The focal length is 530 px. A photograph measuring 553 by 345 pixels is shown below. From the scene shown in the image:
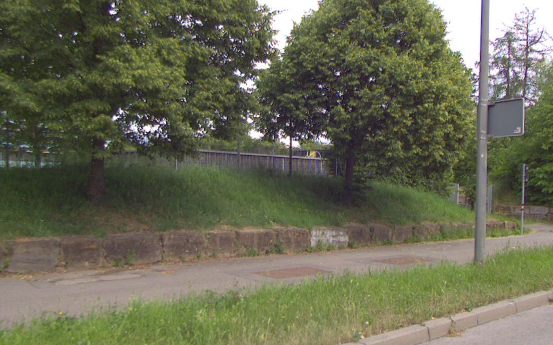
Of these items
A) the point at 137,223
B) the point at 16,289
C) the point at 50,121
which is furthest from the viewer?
the point at 137,223

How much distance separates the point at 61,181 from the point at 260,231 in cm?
527

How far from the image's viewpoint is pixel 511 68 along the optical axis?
140 feet

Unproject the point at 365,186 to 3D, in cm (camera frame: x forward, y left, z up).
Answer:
(1824, -308, -46)

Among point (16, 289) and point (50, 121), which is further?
point (50, 121)

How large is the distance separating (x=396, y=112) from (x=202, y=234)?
6.49m

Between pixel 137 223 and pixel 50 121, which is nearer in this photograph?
pixel 50 121

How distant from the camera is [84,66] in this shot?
1058 cm

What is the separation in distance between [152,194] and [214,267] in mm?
3976

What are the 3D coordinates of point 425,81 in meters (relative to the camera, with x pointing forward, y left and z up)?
(15.37, -4.32, 2.54)

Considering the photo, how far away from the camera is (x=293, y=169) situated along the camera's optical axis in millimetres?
20756

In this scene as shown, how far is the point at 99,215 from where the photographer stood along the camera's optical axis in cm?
1246

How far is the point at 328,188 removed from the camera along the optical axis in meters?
19.9

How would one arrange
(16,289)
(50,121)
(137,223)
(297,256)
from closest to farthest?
(16,289) < (50,121) < (137,223) < (297,256)

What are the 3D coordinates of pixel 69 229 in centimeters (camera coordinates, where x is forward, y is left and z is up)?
(1147, 450, -119)

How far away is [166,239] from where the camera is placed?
40.4 feet

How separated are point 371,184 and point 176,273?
10188 millimetres

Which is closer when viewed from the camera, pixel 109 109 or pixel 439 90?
pixel 109 109

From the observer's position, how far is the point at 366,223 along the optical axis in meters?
17.3

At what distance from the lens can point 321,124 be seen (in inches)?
661

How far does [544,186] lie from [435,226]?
13226 millimetres

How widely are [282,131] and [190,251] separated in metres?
6.22

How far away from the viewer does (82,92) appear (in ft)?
35.8
